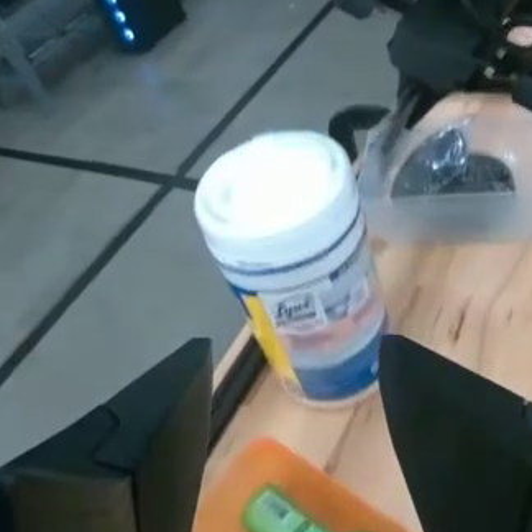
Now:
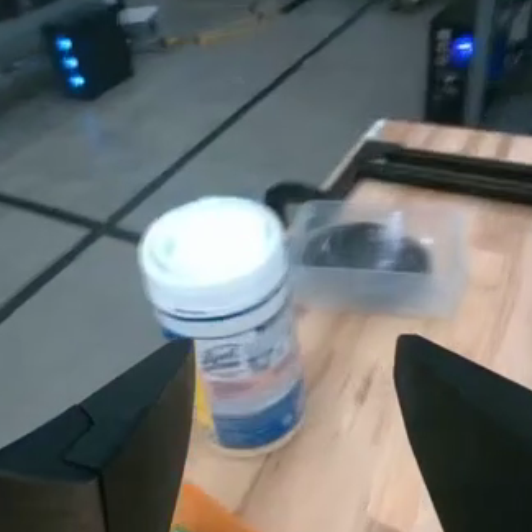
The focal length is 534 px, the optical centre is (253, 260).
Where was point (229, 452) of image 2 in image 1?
[316, 404]
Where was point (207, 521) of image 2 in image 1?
[299, 477]
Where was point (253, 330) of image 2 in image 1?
[327, 277]
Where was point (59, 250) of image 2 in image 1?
[135, 207]
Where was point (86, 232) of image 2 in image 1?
[157, 186]
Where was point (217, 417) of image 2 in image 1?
[299, 371]
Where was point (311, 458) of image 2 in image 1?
hidden
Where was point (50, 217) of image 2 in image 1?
[121, 176]
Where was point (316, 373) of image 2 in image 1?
[402, 312]
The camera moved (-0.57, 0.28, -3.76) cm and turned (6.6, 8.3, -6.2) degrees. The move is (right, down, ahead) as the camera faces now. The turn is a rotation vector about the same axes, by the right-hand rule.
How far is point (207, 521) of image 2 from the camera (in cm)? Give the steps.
Match in image 1: (299, 477)
Lens distortion: small
With the camera's turn undone = (299, 477) rotated by (-6.6, -8.3, 6.2) degrees = (193, 553)
Parallax in y = 553 - 521 = 32 px
Pixels from centre = 553 - 260 = 293 px
Depth = (focal length × move down - pixels from centre × move ahead) / parallax = (534 × 0.28 - 293 × (-3.76)) / 32 = (149.52 - (-1101.68)) / 32 = 1251.2 / 32 = 39.1 cm
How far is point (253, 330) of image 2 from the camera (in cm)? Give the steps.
Match in image 1: (327, 277)
Lens distortion: small
With the camera's turn undone = (327, 277) rotated by (-6.6, -8.3, 6.2) degrees = (244, 342)
Parallax in y = 342 - 330 = 12 px
Pixels from centre = 342 - 260 = 82 px
Depth = (focal length × move down - pixels from centre × move ahead) / parallax = (534 × 0.28 - 82 × (-3.76)) / 12 = (149.52 - (-308.32)) / 12 = 457.84 / 12 = 38.2 cm
